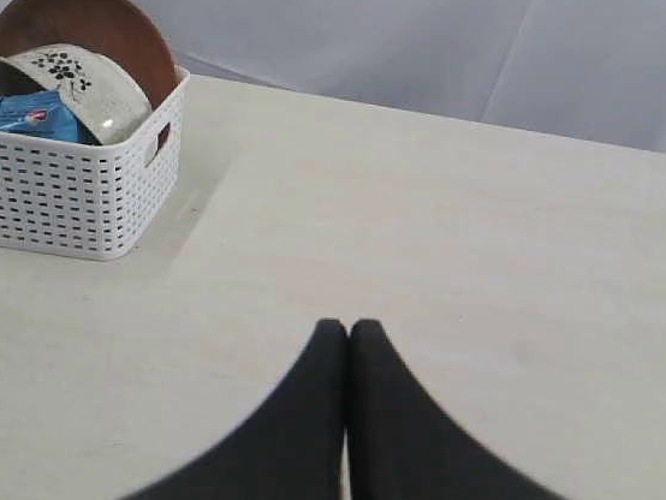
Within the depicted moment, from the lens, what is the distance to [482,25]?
72.8 centimetres

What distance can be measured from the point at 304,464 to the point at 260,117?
550 millimetres

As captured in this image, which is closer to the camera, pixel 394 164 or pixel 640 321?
pixel 640 321

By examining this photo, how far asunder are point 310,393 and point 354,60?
0.743m

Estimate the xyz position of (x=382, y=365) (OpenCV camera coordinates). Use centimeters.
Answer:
(0.8, 1.8, 9.6)

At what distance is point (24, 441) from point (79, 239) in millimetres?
141

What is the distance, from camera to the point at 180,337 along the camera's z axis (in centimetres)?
35.0

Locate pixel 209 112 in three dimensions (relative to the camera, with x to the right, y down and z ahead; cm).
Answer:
(-12.3, -13.8, 58.6)

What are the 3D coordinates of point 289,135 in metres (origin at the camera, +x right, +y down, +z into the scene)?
(-0.042, -0.111, 0.567)

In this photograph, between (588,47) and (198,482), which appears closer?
(198,482)

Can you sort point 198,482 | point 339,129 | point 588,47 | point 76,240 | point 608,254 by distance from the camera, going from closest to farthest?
point 198,482 < point 76,240 < point 608,254 < point 339,129 < point 588,47

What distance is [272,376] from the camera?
335 mm

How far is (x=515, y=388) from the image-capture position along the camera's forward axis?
1.152ft

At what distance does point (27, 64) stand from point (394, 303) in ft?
0.908

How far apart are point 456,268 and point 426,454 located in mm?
369

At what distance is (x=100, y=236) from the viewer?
0.383 meters

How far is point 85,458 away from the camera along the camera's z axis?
0.929 ft

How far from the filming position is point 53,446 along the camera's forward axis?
0.943 ft

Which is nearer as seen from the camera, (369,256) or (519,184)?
(369,256)

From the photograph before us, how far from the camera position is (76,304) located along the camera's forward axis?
14.21 inches

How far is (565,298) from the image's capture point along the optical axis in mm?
421

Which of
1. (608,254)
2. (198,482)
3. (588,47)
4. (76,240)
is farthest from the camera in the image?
(588,47)

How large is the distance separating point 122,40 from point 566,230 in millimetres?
375
